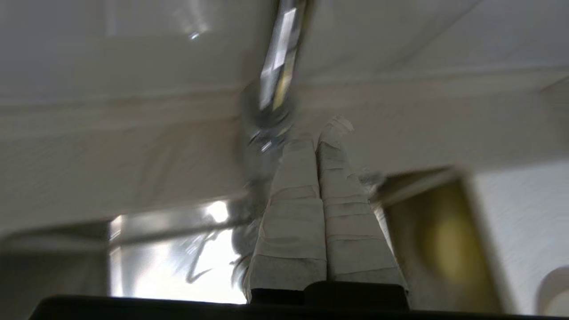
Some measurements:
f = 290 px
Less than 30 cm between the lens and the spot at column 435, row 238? nope
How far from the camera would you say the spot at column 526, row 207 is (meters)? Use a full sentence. The spot at column 526, row 207 is at a depth of 0.347 m.
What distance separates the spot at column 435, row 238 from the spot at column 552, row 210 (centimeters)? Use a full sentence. The estimated distance from the spot at column 552, row 210 to the spot at column 435, row 238 is 14.0 cm.
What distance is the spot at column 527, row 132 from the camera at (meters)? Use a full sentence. Measured from the camera, the spot at column 527, row 132 is 0.382 m away.
